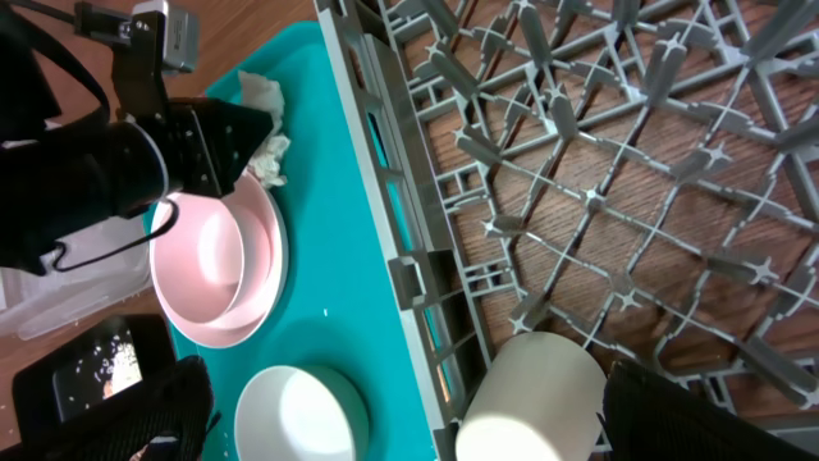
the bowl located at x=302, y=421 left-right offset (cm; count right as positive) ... -10
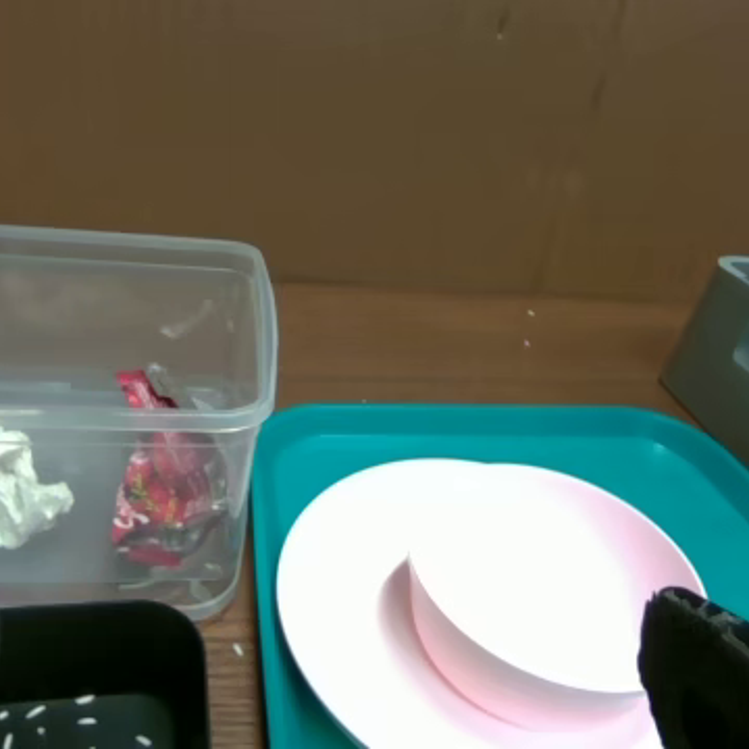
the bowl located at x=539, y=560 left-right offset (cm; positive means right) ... 10
